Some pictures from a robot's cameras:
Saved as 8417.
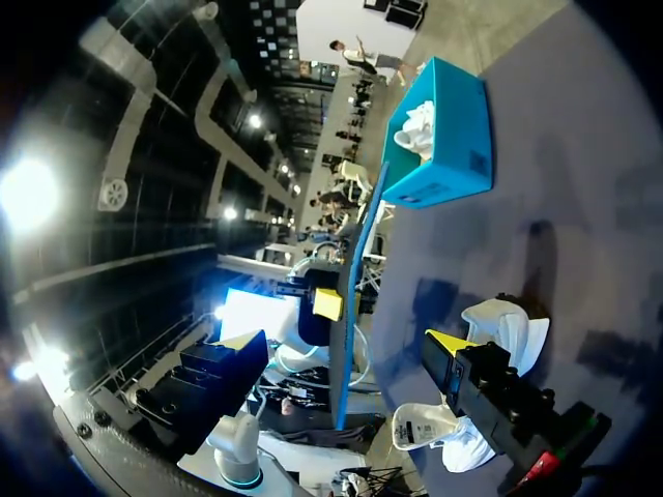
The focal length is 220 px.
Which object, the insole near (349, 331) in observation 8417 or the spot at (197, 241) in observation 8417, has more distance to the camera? The spot at (197, 241) in observation 8417.
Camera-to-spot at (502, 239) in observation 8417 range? 1.0 feet.
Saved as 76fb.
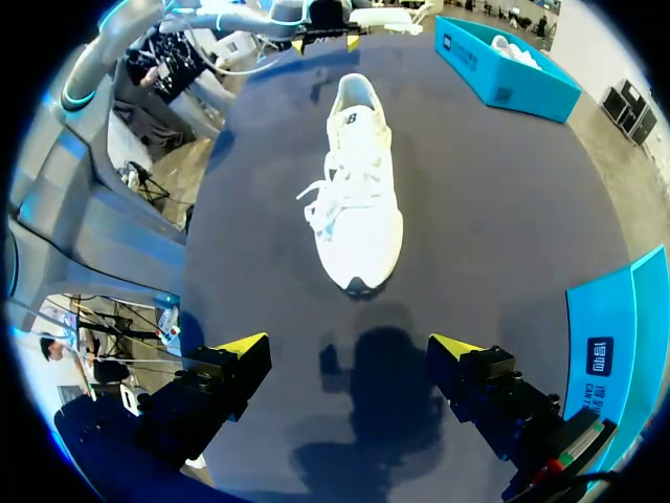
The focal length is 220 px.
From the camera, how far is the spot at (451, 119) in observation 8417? 1.0 feet.
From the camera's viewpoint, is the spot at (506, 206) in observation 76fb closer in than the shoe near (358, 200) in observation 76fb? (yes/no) No.
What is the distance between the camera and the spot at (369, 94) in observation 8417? 18.0 feet.
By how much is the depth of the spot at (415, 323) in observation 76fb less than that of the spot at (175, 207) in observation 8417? 11.3 feet.
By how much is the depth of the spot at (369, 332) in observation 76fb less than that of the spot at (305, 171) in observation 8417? 21.7 feet.
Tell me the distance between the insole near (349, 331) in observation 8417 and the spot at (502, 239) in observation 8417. 1.0 feet.
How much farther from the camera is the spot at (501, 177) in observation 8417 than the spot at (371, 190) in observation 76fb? 0.3 feet.
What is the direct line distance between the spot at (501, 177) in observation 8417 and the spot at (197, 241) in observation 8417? 19.5 feet.
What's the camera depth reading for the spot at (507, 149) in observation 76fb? 1.0 feet.
